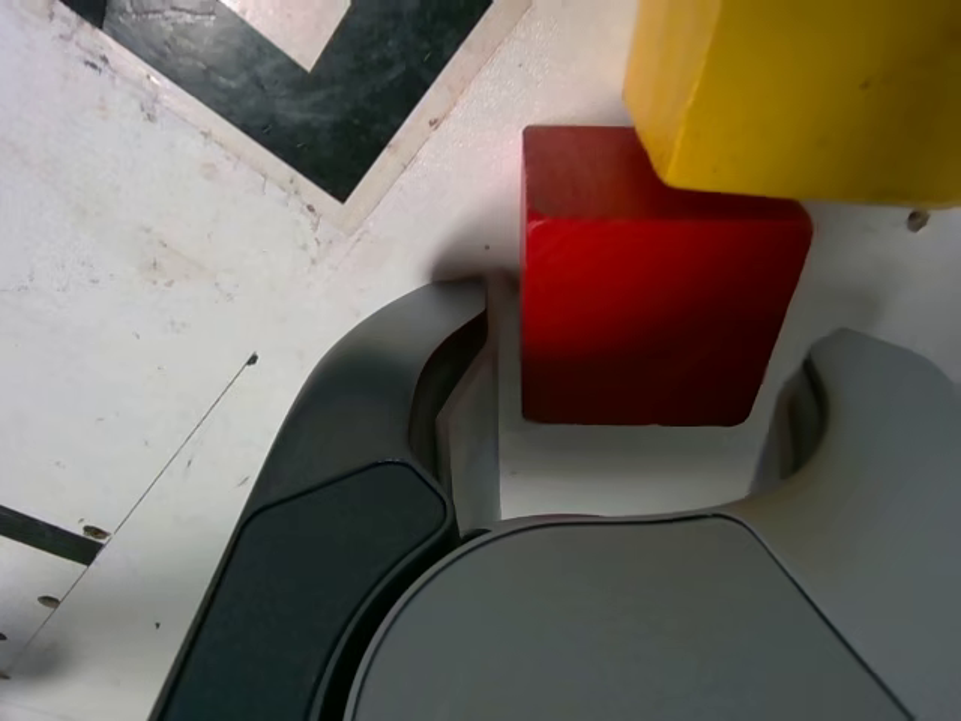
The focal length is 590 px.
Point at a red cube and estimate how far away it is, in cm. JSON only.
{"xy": [644, 278], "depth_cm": 9.0}
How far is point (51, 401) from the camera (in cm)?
16.5
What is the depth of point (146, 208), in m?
0.125
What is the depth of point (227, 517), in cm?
19.7
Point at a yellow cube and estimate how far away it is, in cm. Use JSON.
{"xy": [796, 90], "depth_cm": 7.0}
